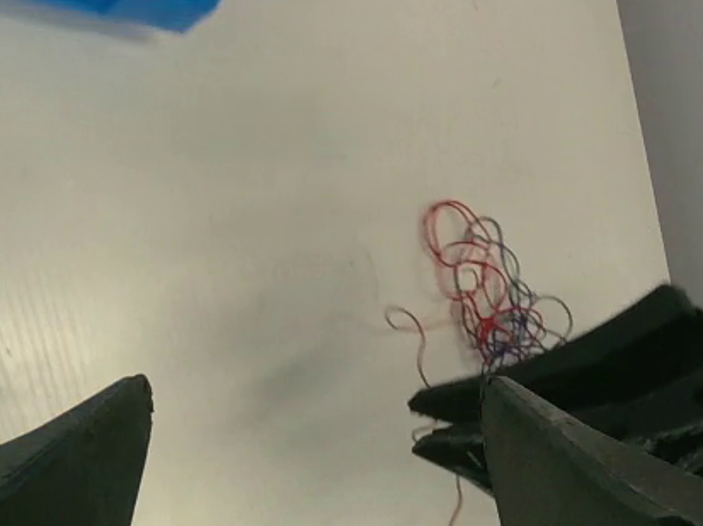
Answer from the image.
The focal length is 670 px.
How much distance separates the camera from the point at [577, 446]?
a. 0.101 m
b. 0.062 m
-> a.
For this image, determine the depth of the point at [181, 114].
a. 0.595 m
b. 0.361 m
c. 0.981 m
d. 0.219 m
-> b.
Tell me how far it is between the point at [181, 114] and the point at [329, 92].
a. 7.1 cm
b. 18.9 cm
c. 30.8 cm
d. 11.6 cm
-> d.
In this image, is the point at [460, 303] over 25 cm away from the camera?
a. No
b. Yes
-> b.
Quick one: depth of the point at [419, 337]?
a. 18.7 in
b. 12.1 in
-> a.
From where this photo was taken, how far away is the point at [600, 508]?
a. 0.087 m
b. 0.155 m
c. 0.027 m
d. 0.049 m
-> a.
